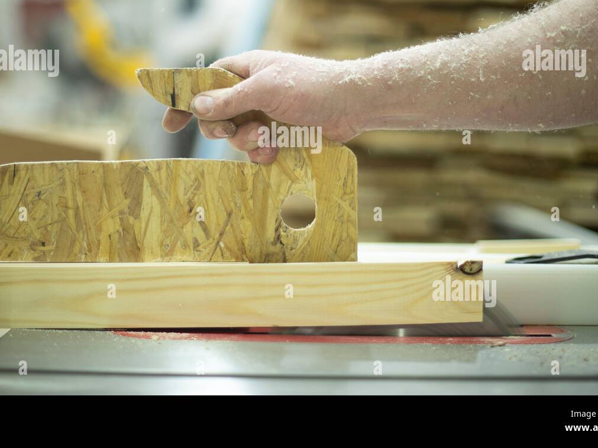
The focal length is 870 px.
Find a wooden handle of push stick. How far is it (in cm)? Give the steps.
Location: (286, 171)
Edges: (138, 69), (355, 235)
Size in pixels = √((355 - 138)² + (235 - 69)²) = 273 px
Physical size ≈ 22.0 cm
Distance from the camera = focal length × physical size / size in pixels = 870 × 22.0 / 273 = 70.1 cm
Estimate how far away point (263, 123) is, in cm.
70.8
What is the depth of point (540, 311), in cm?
72.1
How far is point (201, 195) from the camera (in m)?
0.697
